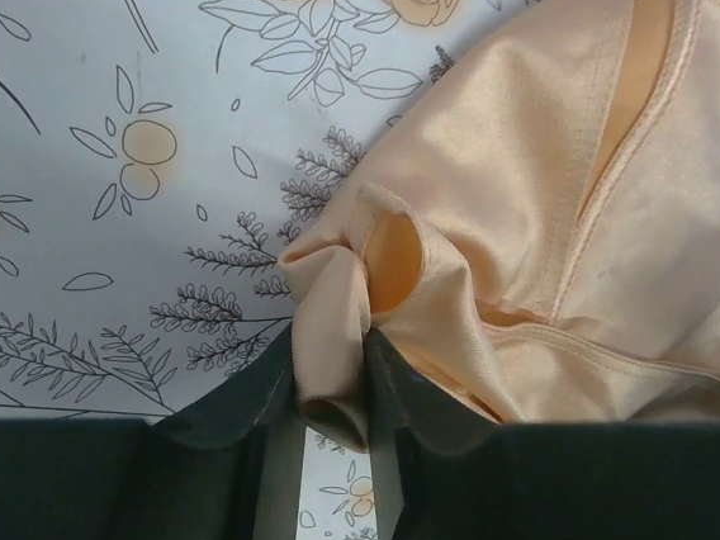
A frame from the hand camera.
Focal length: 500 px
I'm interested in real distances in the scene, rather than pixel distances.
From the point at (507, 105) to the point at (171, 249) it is 10.8 centimetres.
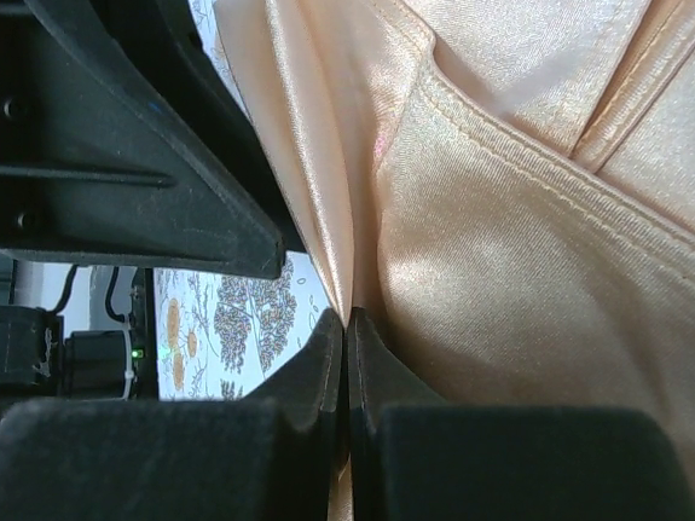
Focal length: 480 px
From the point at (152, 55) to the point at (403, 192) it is 8.6 centimetres.
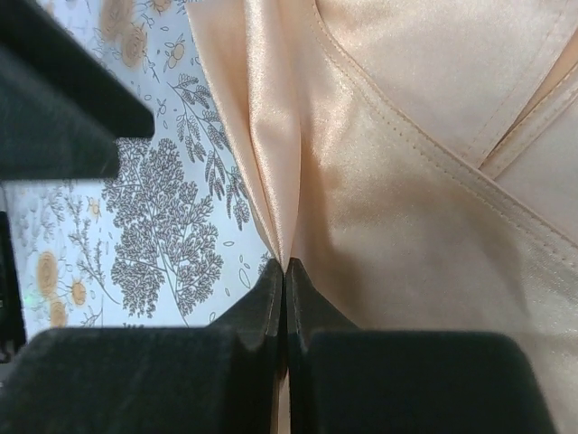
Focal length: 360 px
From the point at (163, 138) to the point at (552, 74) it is 19.9 centimetres.
